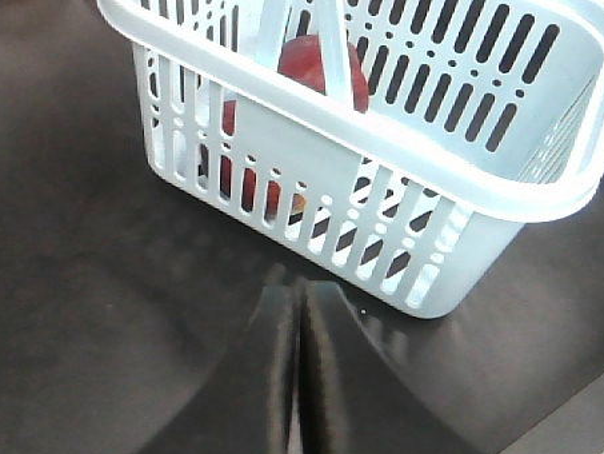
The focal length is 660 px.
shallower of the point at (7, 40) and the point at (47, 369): the point at (47, 369)
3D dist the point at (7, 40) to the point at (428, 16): 0.32 meters
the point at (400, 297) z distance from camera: 0.39 meters
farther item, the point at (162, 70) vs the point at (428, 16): the point at (428, 16)
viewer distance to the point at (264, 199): 0.38 meters
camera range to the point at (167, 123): 0.38 meters
